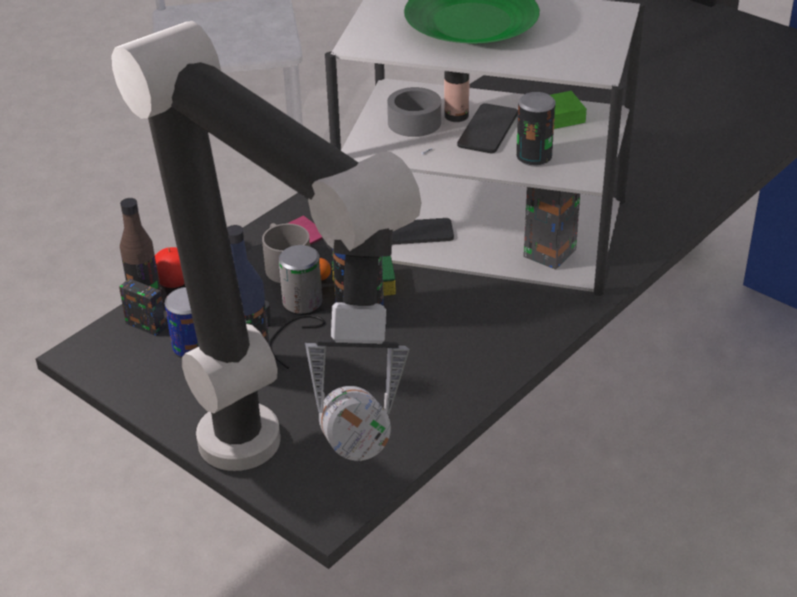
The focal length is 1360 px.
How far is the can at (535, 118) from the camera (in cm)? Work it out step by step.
Physical span ≈ 13.4 cm
Edges: (533, 166), (537, 92)
Apparent span = √((537 − 533)² + (166 − 92)²) = 74 px
Depth = focal length × physical span ÷ apparent span = 1360 × 13.4 ÷ 74 = 246.3 cm
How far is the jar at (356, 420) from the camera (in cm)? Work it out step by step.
Physical span ≈ 8.3 cm
Edges: (328, 440), (380, 405)
Apparent span = √((380 − 328)² + (440 − 405)²) = 63 px
Depth = focal length × physical span ÷ apparent span = 1360 × 8.3 ÷ 63 = 179.2 cm
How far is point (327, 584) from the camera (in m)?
3.065
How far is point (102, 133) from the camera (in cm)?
457.9
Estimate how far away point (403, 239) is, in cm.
267.1
